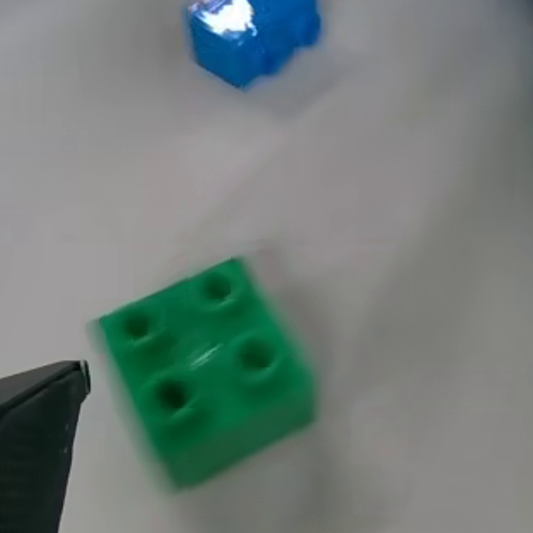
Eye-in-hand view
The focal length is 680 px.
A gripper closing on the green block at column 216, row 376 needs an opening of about 3.3cm.
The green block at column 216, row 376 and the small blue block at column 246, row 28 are 10.9cm apart.
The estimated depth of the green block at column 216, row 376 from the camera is 13.3cm.
